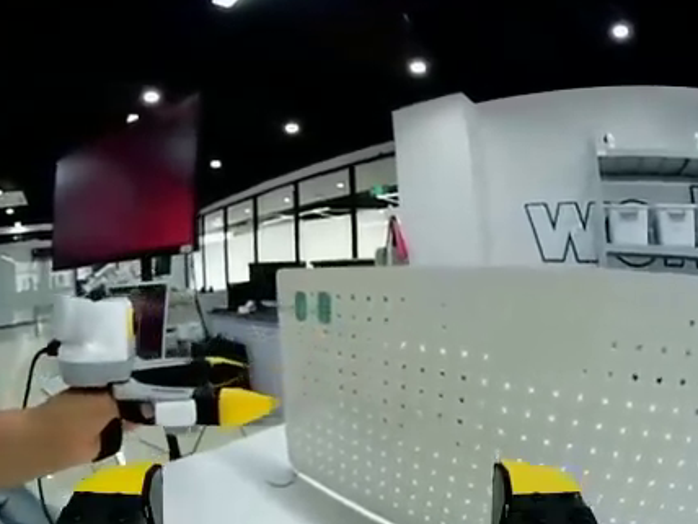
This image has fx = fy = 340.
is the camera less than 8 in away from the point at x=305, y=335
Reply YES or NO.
NO
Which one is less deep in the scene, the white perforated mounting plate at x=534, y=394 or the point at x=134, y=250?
I'd say the white perforated mounting plate at x=534, y=394.
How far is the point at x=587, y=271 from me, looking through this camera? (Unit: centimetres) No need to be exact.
Roughly 25 cm.
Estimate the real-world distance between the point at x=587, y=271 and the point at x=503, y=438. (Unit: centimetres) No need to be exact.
Best guess: 18 cm.
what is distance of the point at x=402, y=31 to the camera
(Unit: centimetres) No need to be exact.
Maybe 236 cm.
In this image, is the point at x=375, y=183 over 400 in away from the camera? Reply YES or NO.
NO
